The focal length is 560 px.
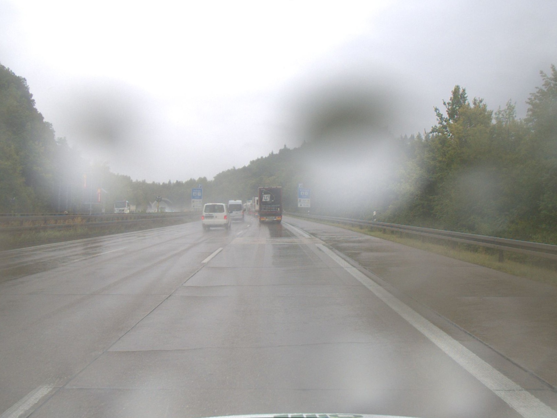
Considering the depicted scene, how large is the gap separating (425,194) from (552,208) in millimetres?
18011

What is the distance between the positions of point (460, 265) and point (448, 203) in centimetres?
1816

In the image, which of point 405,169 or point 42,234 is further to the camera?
point 405,169

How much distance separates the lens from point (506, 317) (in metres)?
8.08

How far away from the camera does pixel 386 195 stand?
51046 mm

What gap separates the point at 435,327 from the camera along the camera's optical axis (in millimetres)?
7264

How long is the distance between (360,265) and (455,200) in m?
18.1

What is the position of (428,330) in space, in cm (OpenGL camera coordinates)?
(191, -148, -717)

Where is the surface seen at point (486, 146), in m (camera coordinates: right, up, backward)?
(11.91, 3.39, -31.97)

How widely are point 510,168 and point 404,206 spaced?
1887 centimetres

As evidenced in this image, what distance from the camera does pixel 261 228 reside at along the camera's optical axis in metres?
62.3

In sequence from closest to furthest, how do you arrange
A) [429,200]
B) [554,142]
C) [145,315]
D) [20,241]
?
1. [145,315]
2. [554,142]
3. [20,241]
4. [429,200]

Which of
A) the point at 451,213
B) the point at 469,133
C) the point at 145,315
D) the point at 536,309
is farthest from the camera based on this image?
the point at 469,133

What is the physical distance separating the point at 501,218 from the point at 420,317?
18733 mm

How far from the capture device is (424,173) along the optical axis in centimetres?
4046

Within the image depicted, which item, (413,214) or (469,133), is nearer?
(469,133)

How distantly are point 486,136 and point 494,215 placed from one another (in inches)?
282

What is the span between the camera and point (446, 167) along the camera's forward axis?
33863 millimetres

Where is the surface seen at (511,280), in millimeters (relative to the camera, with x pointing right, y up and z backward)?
(5055, -1489, -12126)

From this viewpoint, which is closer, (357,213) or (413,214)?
(413,214)

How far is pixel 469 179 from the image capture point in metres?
29.9

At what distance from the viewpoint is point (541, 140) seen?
21.8m

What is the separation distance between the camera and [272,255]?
62.2 m
